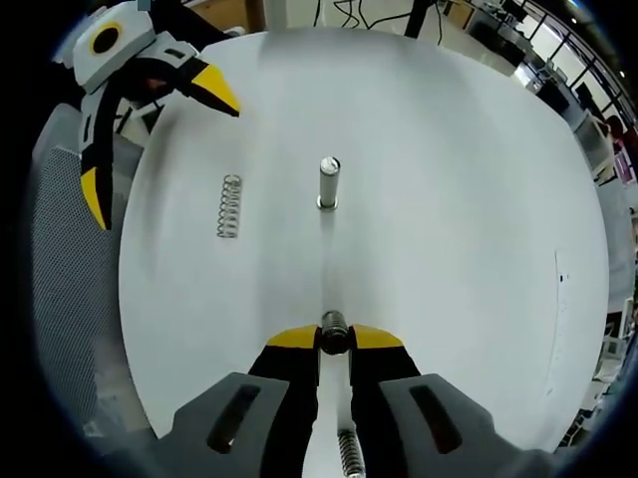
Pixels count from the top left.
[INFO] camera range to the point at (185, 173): 7 inches
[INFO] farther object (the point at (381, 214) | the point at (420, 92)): The point at (420, 92)
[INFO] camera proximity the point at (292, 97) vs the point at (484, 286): The point at (484, 286)
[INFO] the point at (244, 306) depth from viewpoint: 6 inches
